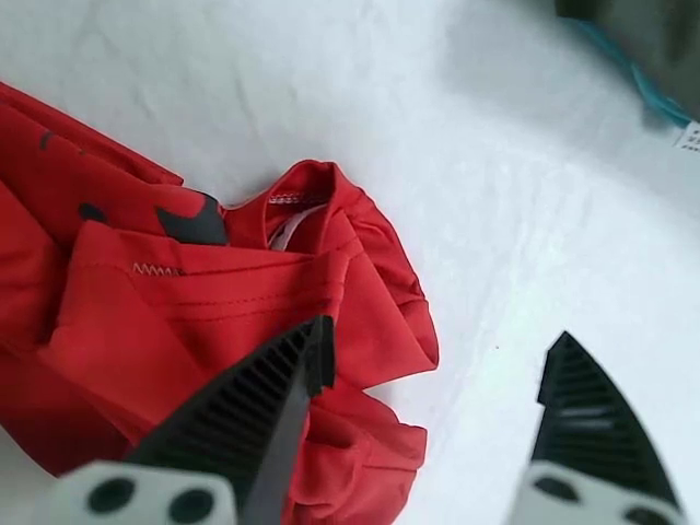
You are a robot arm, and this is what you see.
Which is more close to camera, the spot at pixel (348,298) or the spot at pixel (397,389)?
the spot at pixel (348,298)

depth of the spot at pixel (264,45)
0.179 m

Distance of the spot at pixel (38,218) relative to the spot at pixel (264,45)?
0.098 m

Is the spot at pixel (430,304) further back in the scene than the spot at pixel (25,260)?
yes

